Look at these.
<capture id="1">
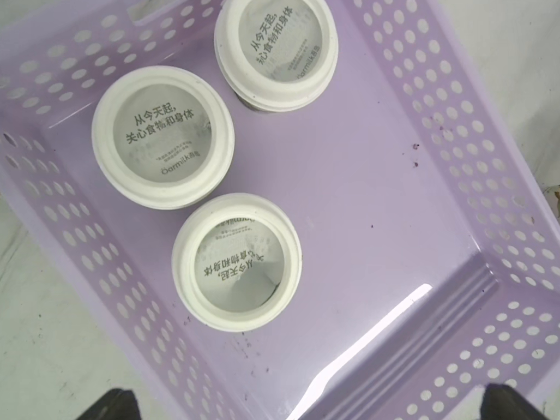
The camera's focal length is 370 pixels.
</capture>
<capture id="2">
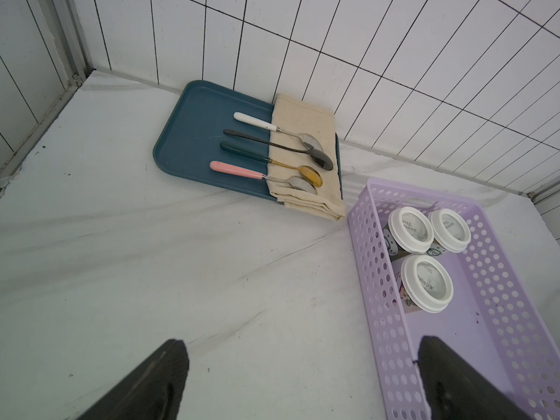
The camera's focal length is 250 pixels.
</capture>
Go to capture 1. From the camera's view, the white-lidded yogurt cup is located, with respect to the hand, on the left.
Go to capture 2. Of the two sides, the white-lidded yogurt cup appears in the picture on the right.
